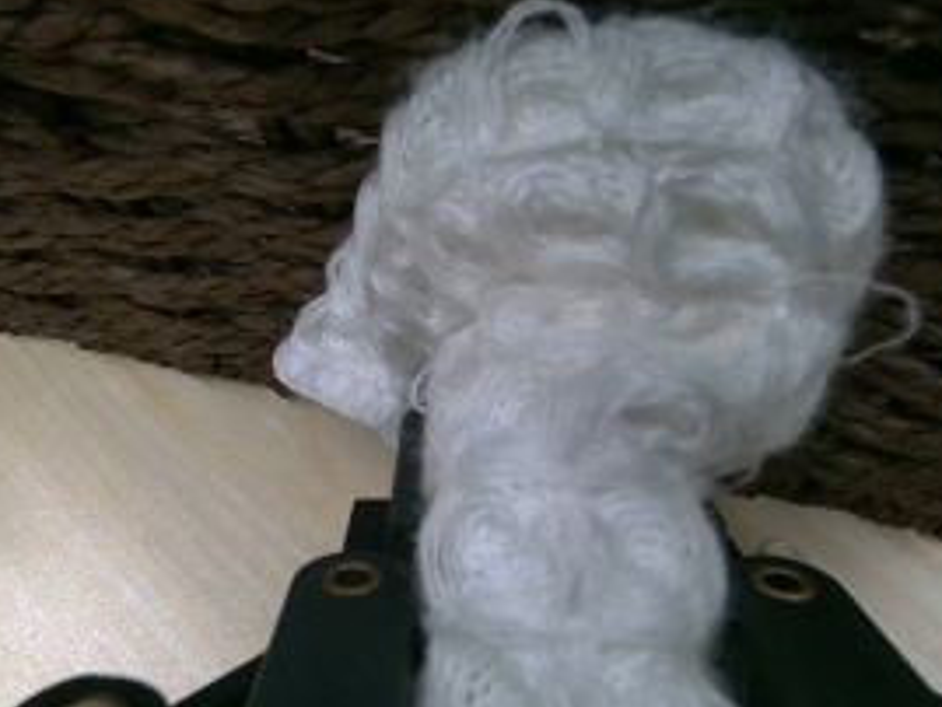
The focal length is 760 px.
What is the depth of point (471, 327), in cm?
7.2
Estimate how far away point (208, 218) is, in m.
0.09
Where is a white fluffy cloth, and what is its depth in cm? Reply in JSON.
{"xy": [604, 257], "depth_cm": 6.3}
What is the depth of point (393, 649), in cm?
6.5
